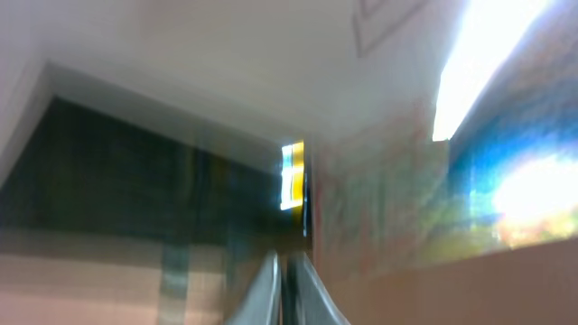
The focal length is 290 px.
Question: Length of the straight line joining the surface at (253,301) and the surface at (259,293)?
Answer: 3 mm

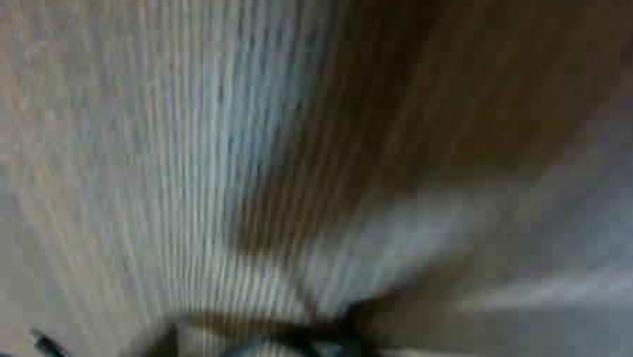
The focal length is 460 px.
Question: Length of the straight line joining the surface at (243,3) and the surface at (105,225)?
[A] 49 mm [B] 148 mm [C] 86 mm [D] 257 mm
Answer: [C]

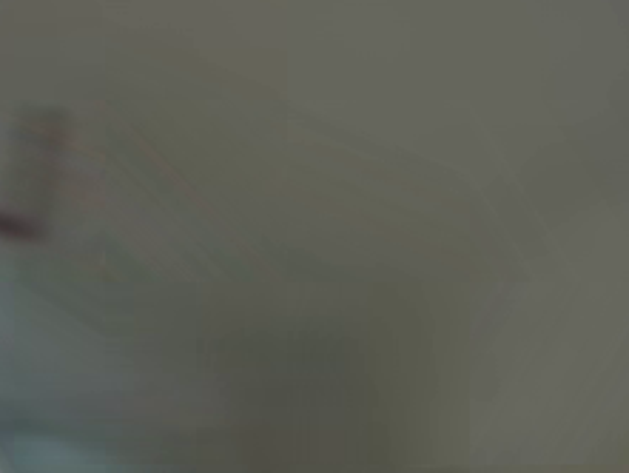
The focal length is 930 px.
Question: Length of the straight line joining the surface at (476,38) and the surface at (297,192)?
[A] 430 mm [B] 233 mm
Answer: [A]

